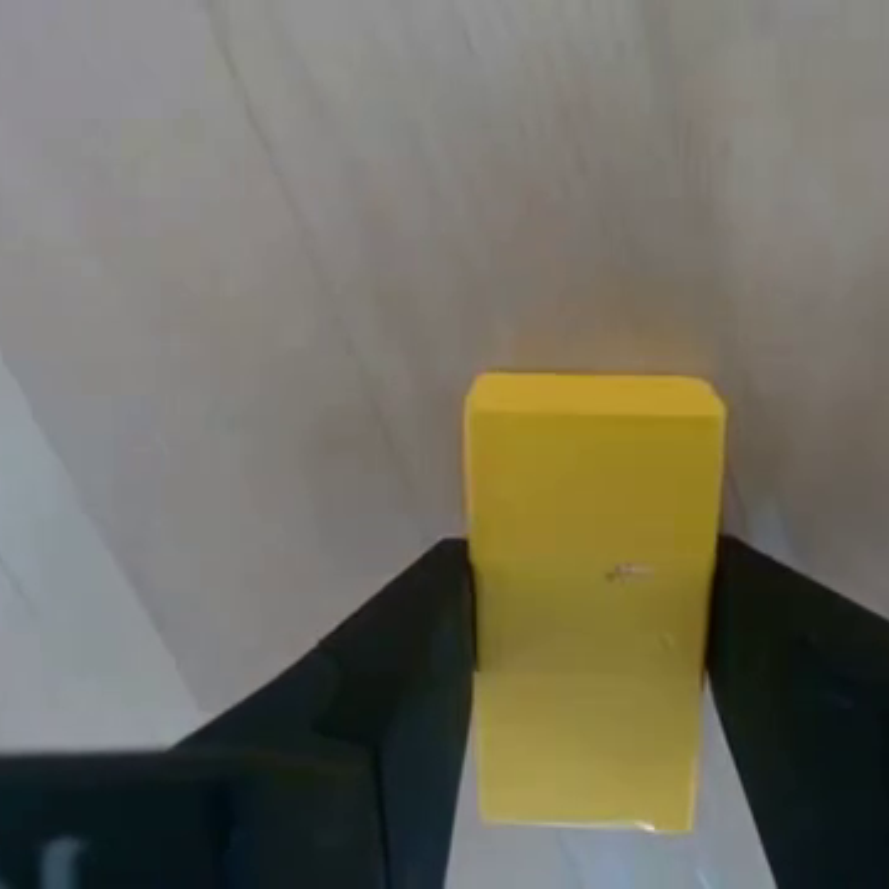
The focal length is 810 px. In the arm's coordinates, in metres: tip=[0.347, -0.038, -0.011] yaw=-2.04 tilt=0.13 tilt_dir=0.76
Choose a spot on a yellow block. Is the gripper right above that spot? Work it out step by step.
Yellow block: pixel (596, 581)
Where the gripper would land: (589, 582)
Offset right in the picture ~ 0.001 m
Offset up in the picture ~ 0.006 m
Picture right, in the arm's axes = (cos(yaw), sin(yaw)) = (cos(-2.04), sin(-2.04)) = (-0.452, -0.892)
Picture up, in the arm's axes = (-sin(yaw), cos(yaw)) = (0.892, -0.452)
Move = offset right * picture right + offset up * picture up = 0.001 * (-0.452, -0.892) + 0.006 * (0.892, -0.452) = (0.005, -0.004) m
Target = tip + move = (0.347, -0.038) + (0.005, -0.004) = (0.352, -0.042) m
Length of the move = sqrt(0.005**2 + (-0.004)**2) = 0.006 m
Lined up (within 0.02 m)? 0.006 < 0.02, so yes
